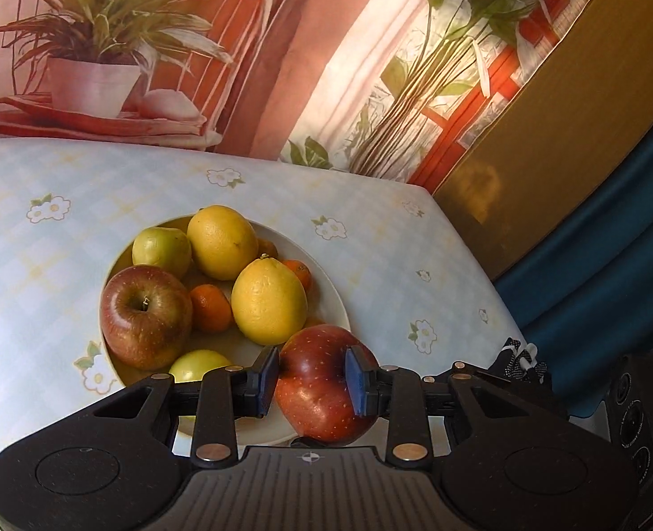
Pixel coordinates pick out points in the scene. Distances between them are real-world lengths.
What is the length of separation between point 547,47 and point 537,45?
1.17 inches

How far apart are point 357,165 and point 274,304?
436 mm

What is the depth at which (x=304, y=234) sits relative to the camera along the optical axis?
13.33 inches

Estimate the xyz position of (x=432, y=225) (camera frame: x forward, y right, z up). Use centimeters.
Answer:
(49.1, 16.3, 6.2)

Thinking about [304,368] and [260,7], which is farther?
[260,7]

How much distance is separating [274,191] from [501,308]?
360 millimetres

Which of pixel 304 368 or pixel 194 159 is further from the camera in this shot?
pixel 194 159

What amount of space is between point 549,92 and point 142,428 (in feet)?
2.411

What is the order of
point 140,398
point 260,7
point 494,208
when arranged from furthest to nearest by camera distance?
point 494,208 > point 260,7 > point 140,398

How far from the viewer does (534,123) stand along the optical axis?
527 mm

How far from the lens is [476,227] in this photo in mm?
724

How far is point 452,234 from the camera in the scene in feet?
1.667

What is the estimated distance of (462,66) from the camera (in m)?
0.443

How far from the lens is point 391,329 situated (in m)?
0.311

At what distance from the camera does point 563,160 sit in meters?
0.550

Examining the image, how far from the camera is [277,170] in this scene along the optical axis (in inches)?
15.45

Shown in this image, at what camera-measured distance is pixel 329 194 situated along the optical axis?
0.410 metres

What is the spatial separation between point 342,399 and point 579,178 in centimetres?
74.1

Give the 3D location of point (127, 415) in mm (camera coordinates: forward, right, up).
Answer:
(71, -53, -40)

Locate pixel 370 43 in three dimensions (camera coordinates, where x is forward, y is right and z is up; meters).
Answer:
(0.384, 0.063, 0.307)

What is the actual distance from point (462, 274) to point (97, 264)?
1.423 ft

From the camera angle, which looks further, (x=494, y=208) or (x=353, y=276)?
(x=494, y=208)

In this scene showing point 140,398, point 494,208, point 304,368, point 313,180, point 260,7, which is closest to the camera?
point 140,398
